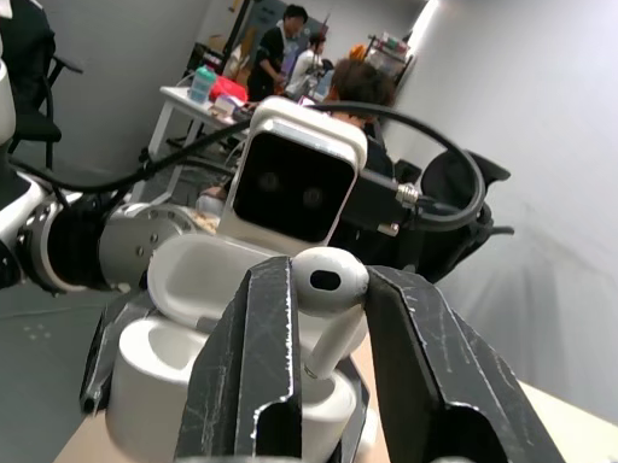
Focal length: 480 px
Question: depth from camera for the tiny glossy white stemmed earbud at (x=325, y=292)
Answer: Roughly 98 mm from the viewpoint.

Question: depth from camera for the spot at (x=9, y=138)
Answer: Roughly 275 mm from the viewpoint.

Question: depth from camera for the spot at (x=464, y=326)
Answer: Roughly 71 mm from the viewpoint.

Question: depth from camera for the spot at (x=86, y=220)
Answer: Roughly 281 mm from the viewpoint.

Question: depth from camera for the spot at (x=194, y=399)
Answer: Roughly 60 mm from the viewpoint.

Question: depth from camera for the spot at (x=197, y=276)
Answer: Roughly 157 mm from the viewpoint.

